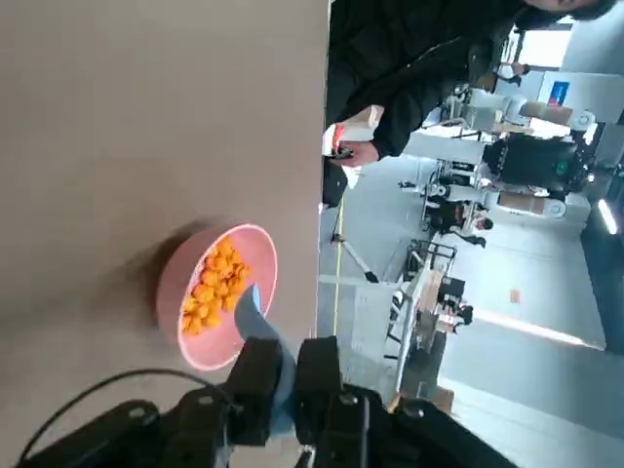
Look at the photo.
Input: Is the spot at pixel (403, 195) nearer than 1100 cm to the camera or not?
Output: Yep.
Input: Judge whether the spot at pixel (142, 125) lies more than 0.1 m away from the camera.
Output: Yep.
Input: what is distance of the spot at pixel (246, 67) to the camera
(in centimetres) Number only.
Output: 36.8
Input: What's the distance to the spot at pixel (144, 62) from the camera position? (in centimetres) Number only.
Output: 26.8
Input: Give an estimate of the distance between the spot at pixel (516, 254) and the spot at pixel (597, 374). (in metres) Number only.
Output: 2.115
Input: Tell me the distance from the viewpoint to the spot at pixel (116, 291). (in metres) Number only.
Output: 0.291
